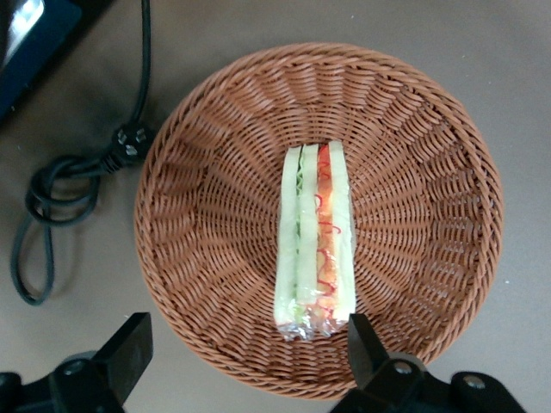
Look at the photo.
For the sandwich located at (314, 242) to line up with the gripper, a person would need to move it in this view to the left.
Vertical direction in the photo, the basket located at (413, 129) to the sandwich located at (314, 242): down.
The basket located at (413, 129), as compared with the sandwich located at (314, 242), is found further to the right in the image.
